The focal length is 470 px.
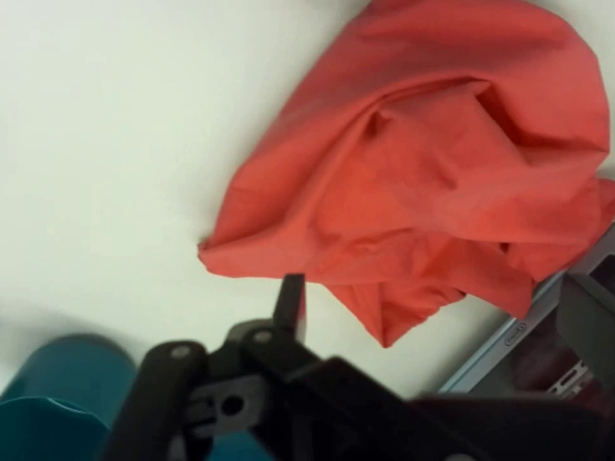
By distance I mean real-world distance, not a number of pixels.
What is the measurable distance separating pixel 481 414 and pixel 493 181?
10.22 inches

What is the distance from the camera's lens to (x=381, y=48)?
321mm

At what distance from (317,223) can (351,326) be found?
0.458 feet

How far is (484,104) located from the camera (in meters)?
0.330

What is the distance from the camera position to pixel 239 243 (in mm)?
387

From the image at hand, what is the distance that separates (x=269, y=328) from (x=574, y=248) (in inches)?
13.31

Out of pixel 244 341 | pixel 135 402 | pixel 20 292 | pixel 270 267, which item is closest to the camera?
pixel 135 402

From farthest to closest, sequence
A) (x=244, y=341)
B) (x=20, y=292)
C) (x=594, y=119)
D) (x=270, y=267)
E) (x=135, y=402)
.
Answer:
(x=20, y=292), (x=270, y=267), (x=594, y=119), (x=244, y=341), (x=135, y=402)

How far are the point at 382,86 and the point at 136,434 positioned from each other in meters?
0.278

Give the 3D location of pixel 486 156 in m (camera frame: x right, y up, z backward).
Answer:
(0.123, 0.051, -0.315)

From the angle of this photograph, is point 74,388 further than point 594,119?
Yes

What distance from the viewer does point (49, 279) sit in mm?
437

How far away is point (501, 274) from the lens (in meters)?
0.401

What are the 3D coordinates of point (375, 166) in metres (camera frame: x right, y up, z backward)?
(0.051, 0.048, -0.350)

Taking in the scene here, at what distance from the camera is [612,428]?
2.89 inches

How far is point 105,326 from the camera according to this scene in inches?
18.22

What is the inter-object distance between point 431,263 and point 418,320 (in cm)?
6.4

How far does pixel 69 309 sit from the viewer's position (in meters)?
0.453

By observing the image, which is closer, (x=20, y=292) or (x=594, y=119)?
(x=594, y=119)

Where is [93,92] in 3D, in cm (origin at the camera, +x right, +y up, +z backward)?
(-15.7, 10.2, -35.8)

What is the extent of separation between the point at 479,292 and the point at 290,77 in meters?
0.240

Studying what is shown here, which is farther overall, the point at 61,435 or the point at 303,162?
the point at 61,435

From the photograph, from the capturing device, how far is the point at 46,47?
0.342 meters
